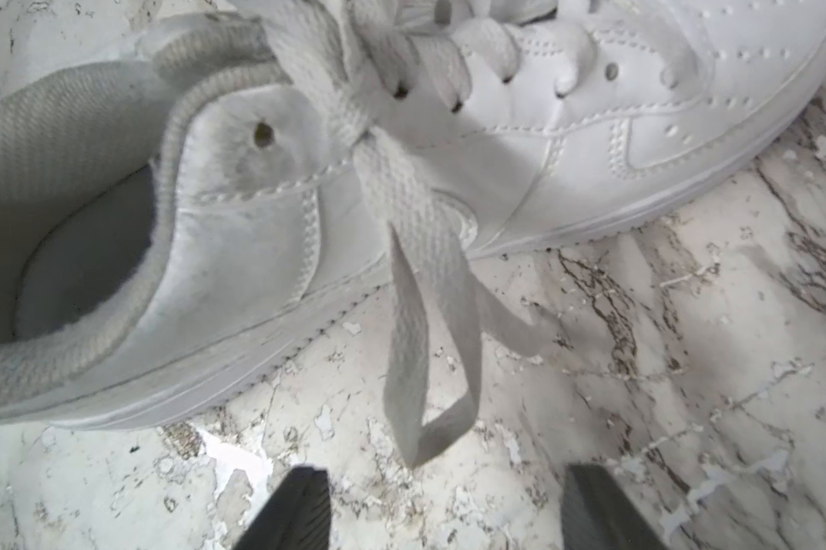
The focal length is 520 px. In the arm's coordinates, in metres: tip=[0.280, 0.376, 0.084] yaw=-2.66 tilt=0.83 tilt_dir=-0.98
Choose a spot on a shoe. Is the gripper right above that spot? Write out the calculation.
Shoe: pixel (138, 316)
Going straight down, the gripper lands at: (461, 464)
Error right in the picture ≈ -0.057 m
Error up in the picture ≈ 0.030 m
Picture right, in the arm's axes = (cos(yaw), sin(yaw)) = (cos(-2.66), sin(-2.66)) = (-0.886, -0.463)
Picture up, in the arm's axes = (-sin(yaw), cos(yaw)) = (0.463, -0.886)
Move = error right · picture right + error up · picture up = -0.057 · (-0.886, -0.463) + 0.030 · (0.463, -0.886) = (0.064, 0.000) m
Target = tip + move = (0.280, 0.376) + (0.064, 0.000) = (0.344, 0.376) m
Length of the move = √(0.064² + 0.000²) = 0.064 m
Lined up (within 0.02 m)? 0.064 ≥ 0.02, so no
